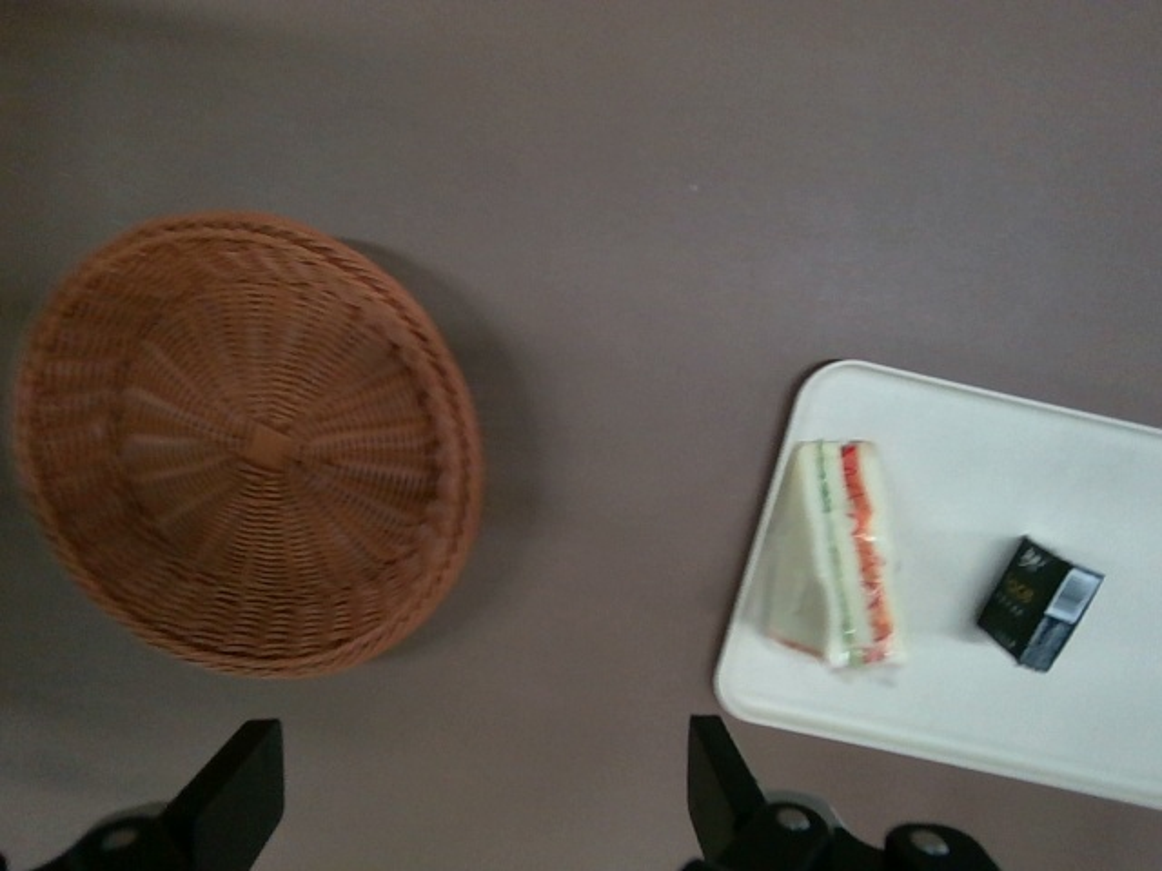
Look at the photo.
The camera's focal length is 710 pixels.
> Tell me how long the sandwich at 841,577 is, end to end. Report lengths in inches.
About 5.7 inches, I think.
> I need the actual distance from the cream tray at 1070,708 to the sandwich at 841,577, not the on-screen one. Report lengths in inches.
9.2 inches or so.
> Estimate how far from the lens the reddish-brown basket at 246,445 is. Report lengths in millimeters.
468 millimeters or so.
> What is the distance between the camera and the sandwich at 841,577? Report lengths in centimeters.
Looks like 41.9 centimeters.
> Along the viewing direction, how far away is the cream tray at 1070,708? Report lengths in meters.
The cream tray at 1070,708 sits about 0.497 meters away.
